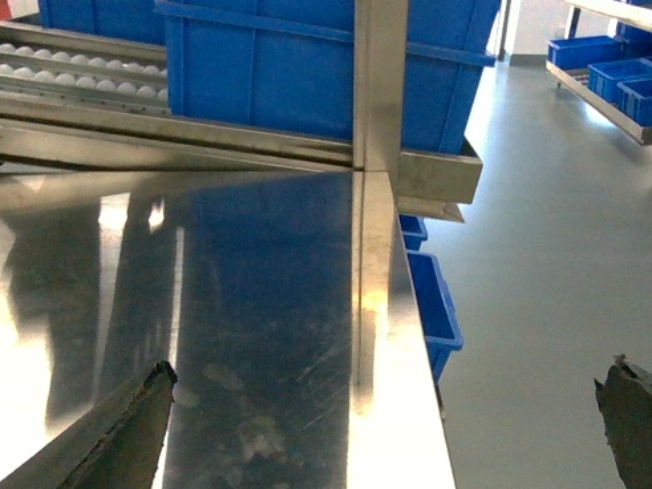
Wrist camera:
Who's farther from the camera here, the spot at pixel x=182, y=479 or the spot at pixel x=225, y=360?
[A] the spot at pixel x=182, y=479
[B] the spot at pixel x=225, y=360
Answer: [B] the spot at pixel x=225, y=360
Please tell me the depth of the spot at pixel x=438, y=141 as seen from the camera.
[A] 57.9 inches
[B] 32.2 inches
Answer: [B] 32.2 inches
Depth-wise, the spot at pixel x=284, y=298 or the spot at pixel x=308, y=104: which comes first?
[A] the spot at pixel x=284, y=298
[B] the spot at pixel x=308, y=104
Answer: [A] the spot at pixel x=284, y=298
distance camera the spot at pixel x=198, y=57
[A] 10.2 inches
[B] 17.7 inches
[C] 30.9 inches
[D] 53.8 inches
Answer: [C] 30.9 inches
